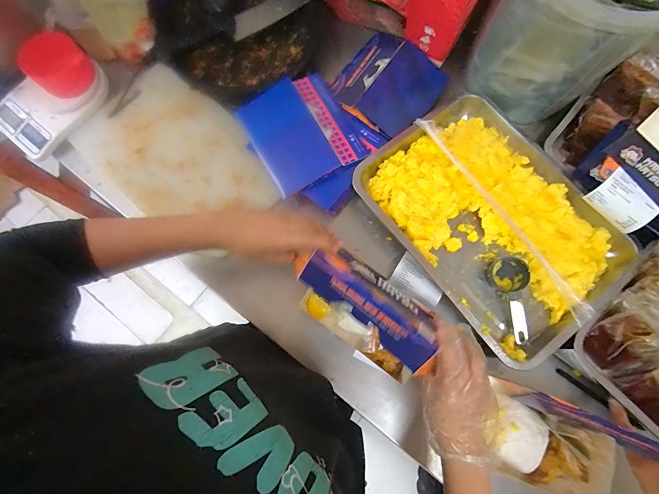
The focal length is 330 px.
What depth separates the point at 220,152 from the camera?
22.73 inches

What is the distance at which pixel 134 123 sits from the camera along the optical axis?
58.3 centimetres

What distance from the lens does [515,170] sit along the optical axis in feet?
1.816

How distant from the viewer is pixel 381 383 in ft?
1.573

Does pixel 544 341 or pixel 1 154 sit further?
pixel 1 154

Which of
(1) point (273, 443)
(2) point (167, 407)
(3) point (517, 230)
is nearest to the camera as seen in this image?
(2) point (167, 407)

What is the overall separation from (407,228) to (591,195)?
27.4cm

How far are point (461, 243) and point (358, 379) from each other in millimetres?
275

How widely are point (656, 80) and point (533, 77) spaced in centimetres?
25.9

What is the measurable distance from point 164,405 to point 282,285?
350mm

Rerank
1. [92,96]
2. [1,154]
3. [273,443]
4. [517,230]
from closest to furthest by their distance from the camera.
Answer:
[273,443] < [517,230] < [92,96] < [1,154]

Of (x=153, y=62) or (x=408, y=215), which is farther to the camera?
(x=153, y=62)

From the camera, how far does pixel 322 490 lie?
0.256m

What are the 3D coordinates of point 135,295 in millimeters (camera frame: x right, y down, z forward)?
(-821, 207, 1376)

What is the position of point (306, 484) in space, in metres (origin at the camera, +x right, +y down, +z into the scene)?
(-0.018, 0.182, 0.249)

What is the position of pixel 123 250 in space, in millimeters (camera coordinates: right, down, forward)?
(-235, 4, 370)

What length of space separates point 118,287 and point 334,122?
49.29 inches

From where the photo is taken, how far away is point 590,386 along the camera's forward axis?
1.595 feet

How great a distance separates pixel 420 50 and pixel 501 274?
42.9 cm

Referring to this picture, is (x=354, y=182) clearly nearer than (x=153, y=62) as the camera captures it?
Yes

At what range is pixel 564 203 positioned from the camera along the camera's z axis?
533 millimetres

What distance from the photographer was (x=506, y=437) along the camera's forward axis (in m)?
0.430

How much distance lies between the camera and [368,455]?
1338mm
